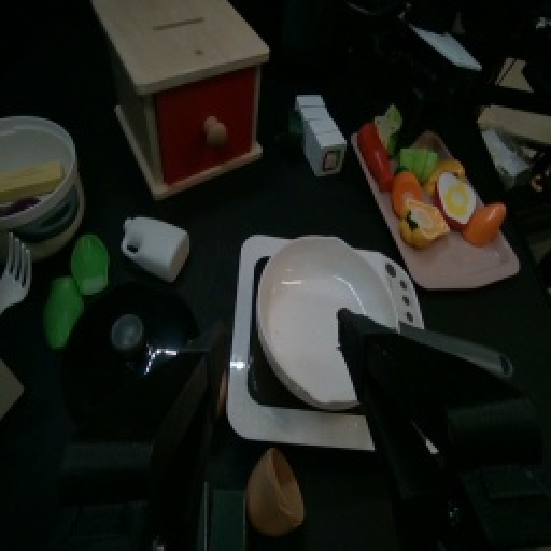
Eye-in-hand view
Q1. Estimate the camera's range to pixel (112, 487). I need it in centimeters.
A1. I'd say 6.8 centimeters.

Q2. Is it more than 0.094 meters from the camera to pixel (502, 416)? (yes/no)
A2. No.

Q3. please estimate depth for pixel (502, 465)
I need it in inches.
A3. Roughly 2.8 inches from the viewpoint.

